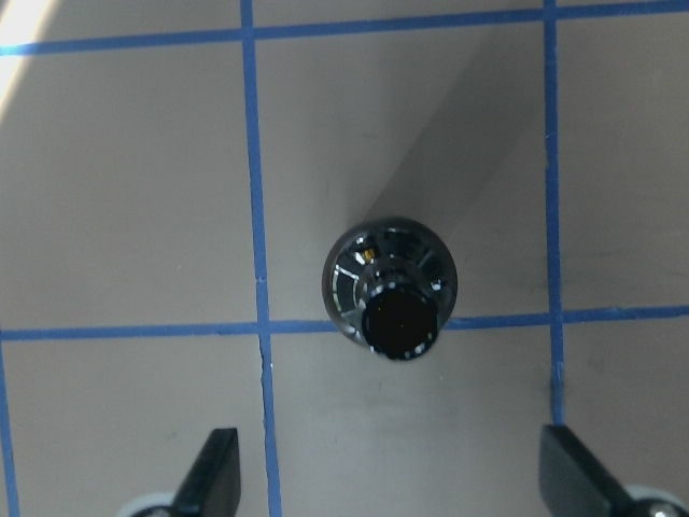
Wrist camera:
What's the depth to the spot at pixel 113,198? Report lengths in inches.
about 16.4in

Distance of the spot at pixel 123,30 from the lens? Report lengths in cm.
about 40.5cm

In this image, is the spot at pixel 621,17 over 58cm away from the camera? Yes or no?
no

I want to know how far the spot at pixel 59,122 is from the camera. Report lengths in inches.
about 16.3in

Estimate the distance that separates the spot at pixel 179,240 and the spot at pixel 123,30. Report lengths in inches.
about 7.0in

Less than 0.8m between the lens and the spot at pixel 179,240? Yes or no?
yes

